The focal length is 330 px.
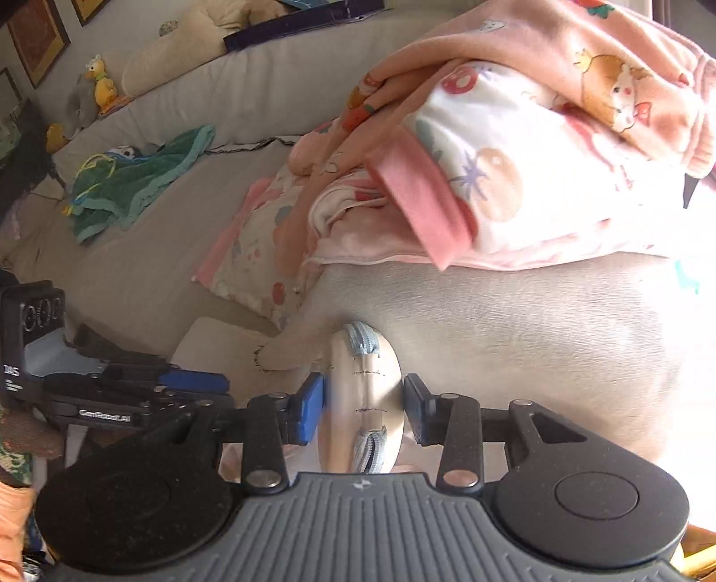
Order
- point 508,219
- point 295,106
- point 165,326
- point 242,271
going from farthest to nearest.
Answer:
1. point 295,106
2. point 165,326
3. point 242,271
4. point 508,219

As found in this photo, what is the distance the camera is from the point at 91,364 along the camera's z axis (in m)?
0.196

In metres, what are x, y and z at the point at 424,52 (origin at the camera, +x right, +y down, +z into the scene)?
(0.039, -0.156, 0.165)

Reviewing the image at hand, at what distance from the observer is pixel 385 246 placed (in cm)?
19.4

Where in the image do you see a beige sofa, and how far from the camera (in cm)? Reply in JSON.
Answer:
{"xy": [147, 269], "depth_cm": 60.3}

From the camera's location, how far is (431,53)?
0.161 m

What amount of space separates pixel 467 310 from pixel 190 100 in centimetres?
101.4

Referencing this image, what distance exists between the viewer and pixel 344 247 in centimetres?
20.9

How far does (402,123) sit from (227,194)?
2.024 feet

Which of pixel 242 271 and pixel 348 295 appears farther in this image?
pixel 242 271

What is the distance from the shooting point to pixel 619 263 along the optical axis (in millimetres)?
159

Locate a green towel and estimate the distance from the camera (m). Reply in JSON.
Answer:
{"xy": [133, 183], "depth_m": 0.748}

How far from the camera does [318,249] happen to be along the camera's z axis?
224 millimetres

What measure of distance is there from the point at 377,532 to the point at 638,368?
184 millimetres

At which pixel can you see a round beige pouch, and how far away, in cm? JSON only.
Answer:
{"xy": [363, 404], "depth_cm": 12.0}

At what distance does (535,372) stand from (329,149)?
26.4cm

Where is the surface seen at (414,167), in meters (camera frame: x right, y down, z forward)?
(0.024, -0.060, 0.142)

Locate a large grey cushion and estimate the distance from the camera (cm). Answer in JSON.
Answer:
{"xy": [514, 336], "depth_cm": 16.9}

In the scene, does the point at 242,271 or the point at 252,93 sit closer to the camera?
the point at 242,271

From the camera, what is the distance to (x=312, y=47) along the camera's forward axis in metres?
0.585

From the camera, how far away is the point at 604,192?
0.434 ft
